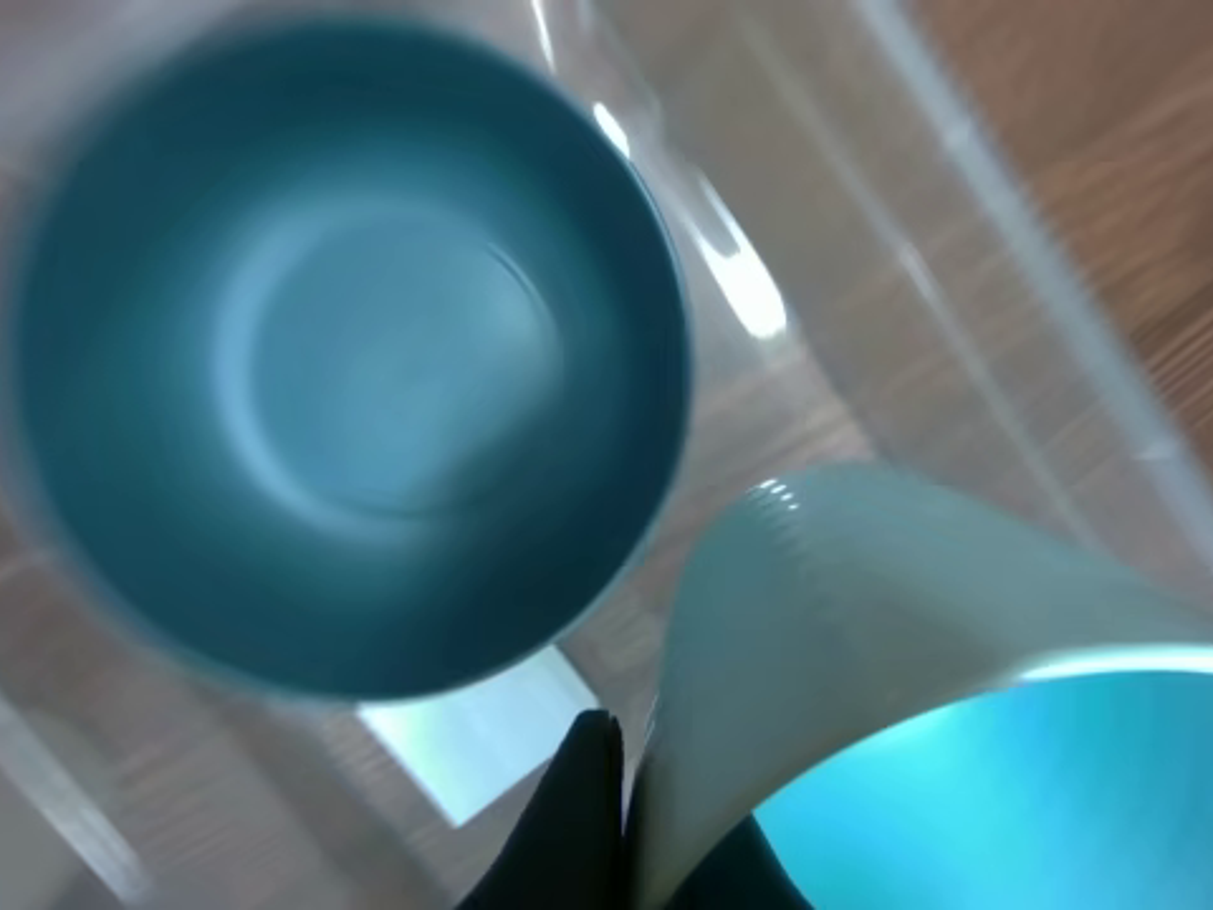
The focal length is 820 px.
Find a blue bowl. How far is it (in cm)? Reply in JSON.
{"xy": [344, 339], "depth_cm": 25.9}
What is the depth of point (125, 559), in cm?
20.9
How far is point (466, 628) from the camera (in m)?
0.226
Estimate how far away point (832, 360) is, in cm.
30.3
